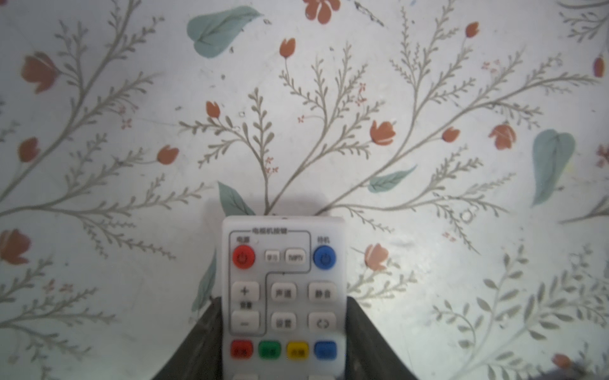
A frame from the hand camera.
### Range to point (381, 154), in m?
Its depth is about 0.098 m.

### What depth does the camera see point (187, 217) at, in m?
0.098 m or so.

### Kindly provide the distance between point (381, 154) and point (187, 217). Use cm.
Best guess: 9.3 cm.

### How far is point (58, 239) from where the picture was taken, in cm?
Looks like 9.7 cm.

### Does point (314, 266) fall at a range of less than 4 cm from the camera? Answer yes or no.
no

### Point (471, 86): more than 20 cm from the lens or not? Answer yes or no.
no

